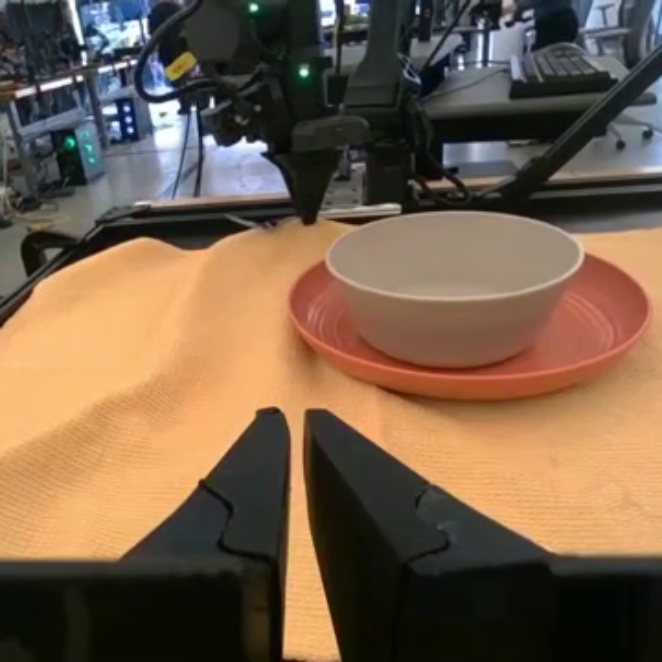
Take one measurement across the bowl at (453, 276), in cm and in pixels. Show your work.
Real size ~ 13.3 cm
Edge pixels: (341, 289), (563, 289)
Apparent size = 563 - 341 = 222 px
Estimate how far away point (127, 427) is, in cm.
38.1
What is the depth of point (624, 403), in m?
0.354
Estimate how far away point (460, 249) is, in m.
0.490
